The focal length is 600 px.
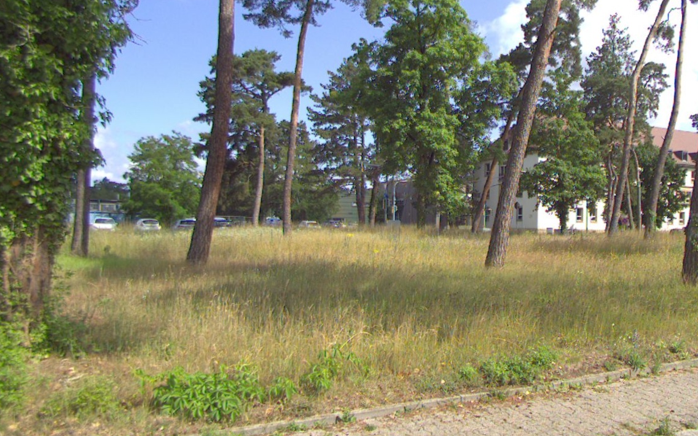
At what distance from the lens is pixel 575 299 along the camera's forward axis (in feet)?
27.9

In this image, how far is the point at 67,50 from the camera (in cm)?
548

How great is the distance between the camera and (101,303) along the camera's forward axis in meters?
7.56

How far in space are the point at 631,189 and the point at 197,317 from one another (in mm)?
66573

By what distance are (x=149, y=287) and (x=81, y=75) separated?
158 inches

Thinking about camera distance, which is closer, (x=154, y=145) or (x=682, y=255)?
(x=682, y=255)

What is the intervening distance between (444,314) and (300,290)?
2599mm

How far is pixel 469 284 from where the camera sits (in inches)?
392

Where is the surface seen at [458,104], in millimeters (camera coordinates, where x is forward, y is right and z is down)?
(42588, 7919, -7786)

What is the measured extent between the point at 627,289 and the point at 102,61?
27.5 feet

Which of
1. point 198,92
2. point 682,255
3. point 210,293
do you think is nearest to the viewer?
point 210,293

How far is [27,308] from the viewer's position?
5.65 metres

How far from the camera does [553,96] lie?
47143 mm

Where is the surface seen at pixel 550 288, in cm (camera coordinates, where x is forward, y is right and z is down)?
(978, 337, 113)

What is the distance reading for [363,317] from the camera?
7.24 metres

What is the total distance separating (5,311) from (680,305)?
7984 millimetres

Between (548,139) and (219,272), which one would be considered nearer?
(219,272)

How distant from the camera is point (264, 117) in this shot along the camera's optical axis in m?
41.5

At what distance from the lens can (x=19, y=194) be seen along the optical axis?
5365mm

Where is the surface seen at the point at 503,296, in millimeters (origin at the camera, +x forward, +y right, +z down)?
(8663, 2280, 1117)

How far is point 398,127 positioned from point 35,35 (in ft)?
119

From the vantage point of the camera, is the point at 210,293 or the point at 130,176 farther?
the point at 130,176

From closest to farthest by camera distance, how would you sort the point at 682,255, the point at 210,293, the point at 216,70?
1. the point at 210,293
2. the point at 682,255
3. the point at 216,70
